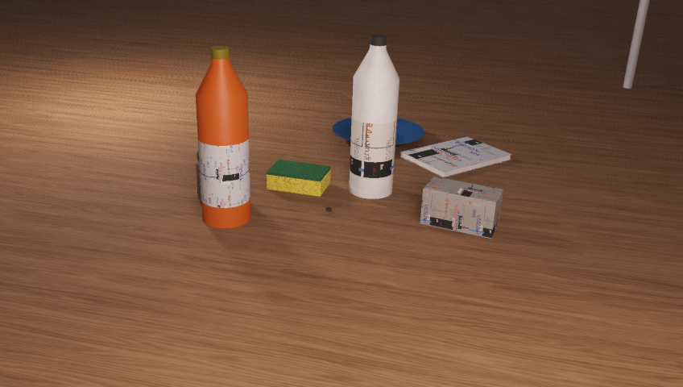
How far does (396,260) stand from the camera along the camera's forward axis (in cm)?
114.4

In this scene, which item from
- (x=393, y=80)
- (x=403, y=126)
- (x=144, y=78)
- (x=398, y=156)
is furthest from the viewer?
(x=144, y=78)

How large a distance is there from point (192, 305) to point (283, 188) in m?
0.428

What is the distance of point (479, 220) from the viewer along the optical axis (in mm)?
1221

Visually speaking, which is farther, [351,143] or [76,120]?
[76,120]

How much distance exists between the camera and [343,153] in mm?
1599

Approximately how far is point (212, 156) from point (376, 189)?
346mm

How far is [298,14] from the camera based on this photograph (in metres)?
3.340

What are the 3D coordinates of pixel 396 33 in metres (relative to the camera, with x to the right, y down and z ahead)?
(0.237, -0.688, 2.980)

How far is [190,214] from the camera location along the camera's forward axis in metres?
1.277

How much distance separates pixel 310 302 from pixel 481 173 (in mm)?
638

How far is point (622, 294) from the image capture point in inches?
41.96

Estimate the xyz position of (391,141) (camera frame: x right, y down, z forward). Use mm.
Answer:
(95, -100, 1336)

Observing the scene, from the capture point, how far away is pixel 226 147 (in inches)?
46.10

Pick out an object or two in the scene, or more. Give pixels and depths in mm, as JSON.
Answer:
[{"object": "sponge", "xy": [298, 177], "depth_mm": 1364}, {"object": "book", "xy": [455, 156], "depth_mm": 1564}]

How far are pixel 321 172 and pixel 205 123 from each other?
0.987ft

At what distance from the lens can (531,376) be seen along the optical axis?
0.878 metres

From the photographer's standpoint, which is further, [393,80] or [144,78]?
[144,78]
